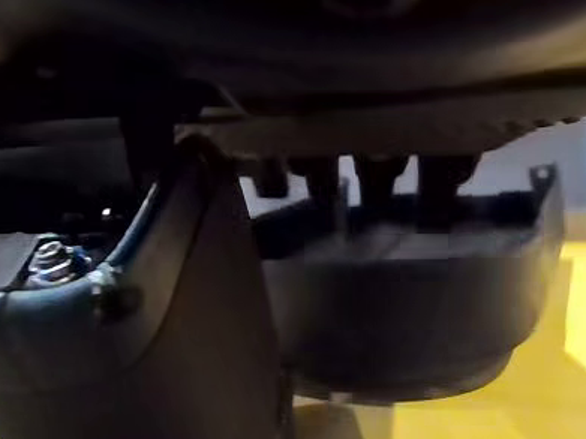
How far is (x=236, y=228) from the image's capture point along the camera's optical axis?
7.6 cm

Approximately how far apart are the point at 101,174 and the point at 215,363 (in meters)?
0.032

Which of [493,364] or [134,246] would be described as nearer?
[134,246]

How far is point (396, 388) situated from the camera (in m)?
0.132

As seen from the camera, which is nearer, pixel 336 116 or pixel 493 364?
pixel 336 116

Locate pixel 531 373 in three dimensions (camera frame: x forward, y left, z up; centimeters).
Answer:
(14.7, -7.9, -5.1)

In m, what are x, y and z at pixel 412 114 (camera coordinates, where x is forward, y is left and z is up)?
(0.071, -0.019, 0.017)

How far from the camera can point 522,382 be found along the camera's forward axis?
14.2 cm

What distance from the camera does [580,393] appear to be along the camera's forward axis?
0.448ft

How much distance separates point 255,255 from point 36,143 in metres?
0.039

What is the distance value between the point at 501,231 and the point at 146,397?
12.4 centimetres

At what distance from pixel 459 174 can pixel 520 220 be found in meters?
0.027

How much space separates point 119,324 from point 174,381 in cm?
1.3

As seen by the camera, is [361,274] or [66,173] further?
[361,274]

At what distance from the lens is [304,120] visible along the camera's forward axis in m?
0.074

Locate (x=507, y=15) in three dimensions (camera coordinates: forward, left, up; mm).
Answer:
(53, -26, 24)

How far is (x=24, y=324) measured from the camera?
53mm

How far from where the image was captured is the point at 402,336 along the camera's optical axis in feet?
0.449

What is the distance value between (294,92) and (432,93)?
2.0 centimetres

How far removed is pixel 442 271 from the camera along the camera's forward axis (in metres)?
0.133

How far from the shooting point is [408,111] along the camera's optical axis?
0.231 ft
